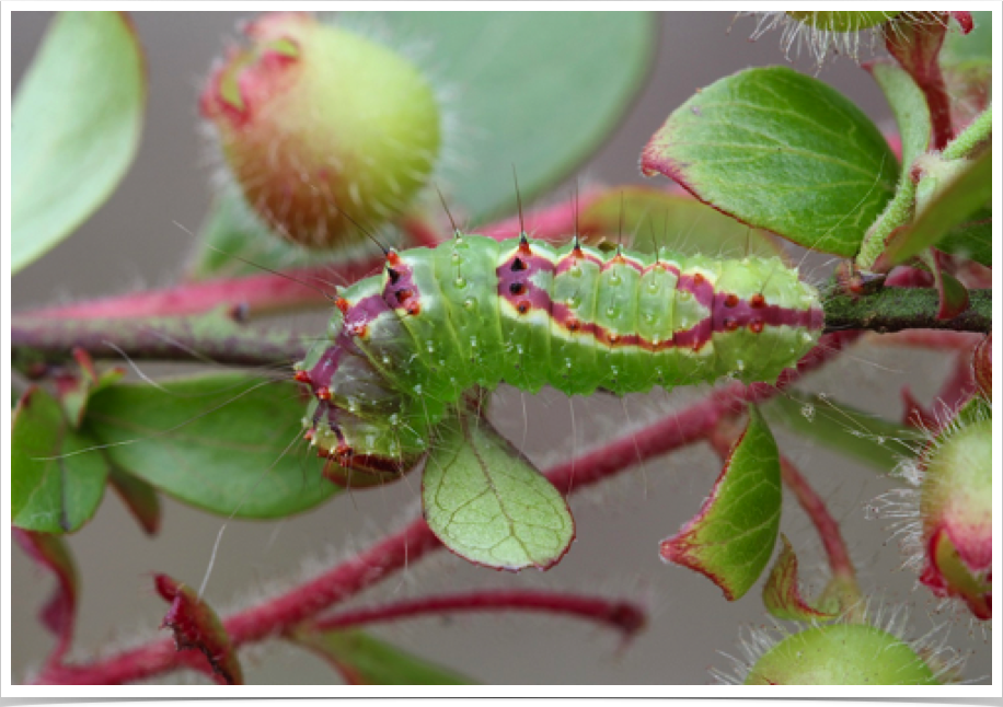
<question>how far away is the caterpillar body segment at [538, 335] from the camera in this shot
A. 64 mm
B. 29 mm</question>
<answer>A</answer>
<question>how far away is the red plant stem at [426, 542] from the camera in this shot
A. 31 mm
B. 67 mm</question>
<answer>B</answer>
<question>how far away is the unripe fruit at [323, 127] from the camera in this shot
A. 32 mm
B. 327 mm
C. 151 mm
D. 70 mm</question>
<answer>D</answer>
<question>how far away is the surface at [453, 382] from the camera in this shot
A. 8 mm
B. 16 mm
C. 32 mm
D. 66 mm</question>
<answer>D</answer>
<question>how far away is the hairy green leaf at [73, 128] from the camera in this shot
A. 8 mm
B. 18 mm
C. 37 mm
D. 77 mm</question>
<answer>D</answer>
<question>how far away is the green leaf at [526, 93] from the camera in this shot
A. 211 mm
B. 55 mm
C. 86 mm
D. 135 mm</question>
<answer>C</answer>
